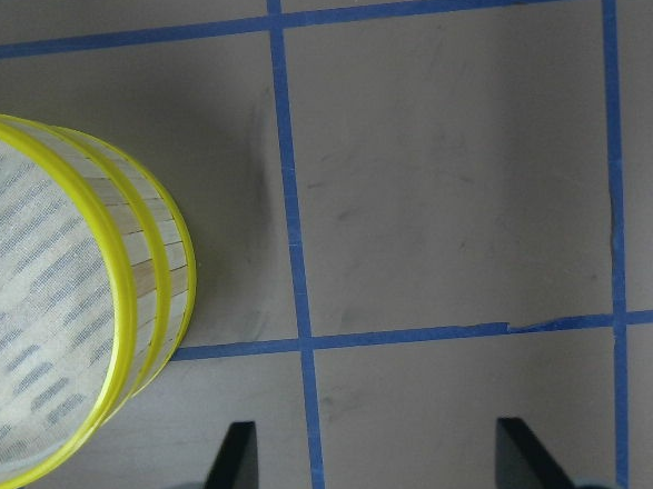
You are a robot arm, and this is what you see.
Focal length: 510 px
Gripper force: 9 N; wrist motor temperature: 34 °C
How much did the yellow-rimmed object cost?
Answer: Can't tell from the photo
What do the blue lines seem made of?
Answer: Adhesive tape
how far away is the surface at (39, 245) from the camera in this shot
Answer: 30.1 centimetres
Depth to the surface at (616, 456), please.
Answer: 39.0 centimetres
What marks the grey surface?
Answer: Blue lines cross it to form a grid.
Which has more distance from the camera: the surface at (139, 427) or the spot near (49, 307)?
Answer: the surface at (139, 427)
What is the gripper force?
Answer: The gripper force is 9 N.
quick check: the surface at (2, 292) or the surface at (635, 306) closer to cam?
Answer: the surface at (2, 292)
